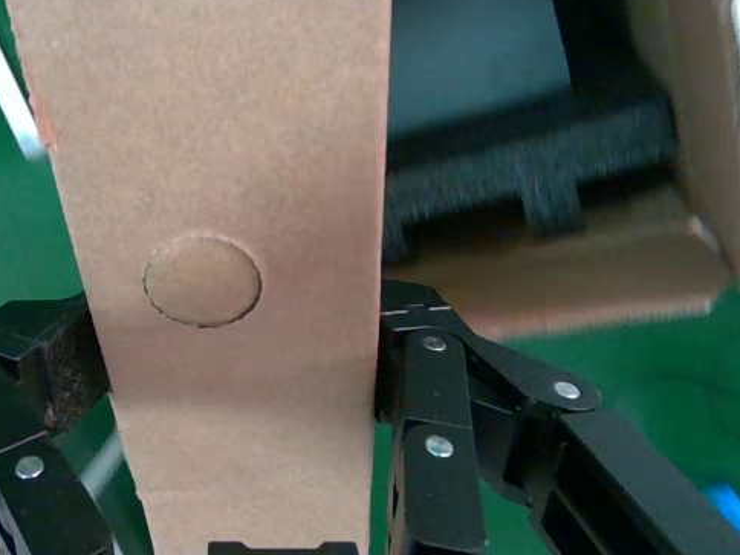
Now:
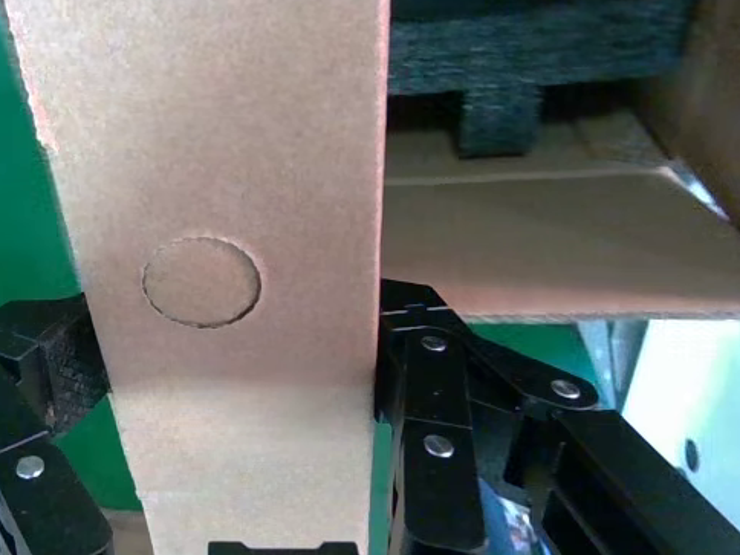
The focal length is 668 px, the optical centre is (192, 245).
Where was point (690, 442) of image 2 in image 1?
out of view
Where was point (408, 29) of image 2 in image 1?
[467, 159]
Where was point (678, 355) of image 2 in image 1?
out of view
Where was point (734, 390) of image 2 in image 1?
out of view
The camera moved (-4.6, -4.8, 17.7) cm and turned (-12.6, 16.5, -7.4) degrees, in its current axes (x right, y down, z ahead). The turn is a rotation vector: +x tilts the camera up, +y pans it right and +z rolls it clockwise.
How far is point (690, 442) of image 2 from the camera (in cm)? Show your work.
Same point in image 1: out of view, so can't triangulate
Depth by eye ≈ 89.1 cm
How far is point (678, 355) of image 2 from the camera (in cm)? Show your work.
Same point in image 1: out of view, so can't triangulate
Depth by eye ≈ 87.2 cm
